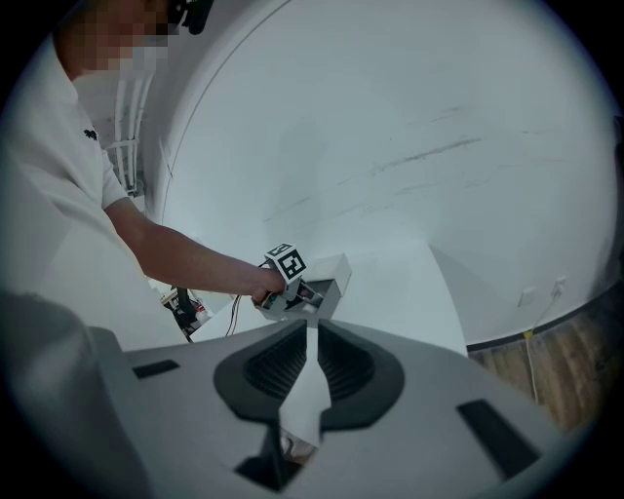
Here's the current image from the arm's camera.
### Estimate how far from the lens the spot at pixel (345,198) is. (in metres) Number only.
0.522

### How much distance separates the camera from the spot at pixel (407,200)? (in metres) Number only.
0.427

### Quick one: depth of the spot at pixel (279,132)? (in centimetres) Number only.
51.4

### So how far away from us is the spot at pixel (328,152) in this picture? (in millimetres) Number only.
477

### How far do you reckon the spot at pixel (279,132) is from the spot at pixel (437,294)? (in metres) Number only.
0.757

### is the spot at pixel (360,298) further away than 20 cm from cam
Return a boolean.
true

